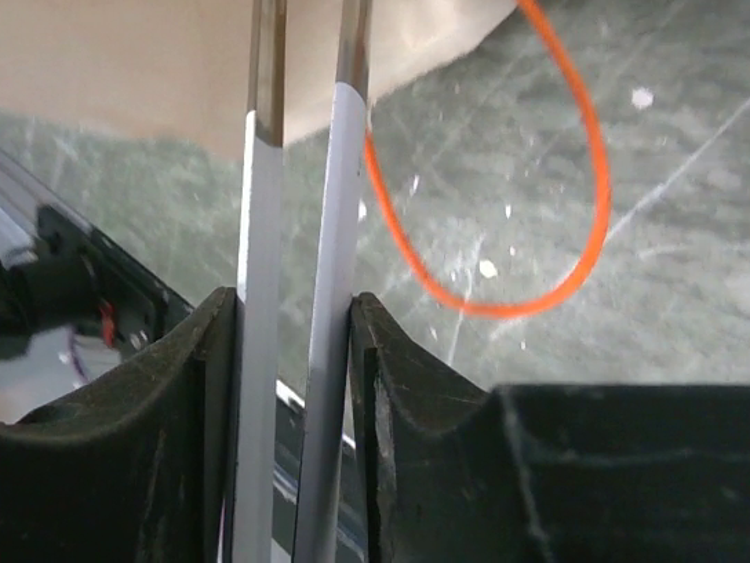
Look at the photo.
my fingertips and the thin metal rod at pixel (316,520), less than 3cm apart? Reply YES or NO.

NO

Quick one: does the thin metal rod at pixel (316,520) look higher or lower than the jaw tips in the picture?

lower

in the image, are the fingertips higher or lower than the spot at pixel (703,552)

higher

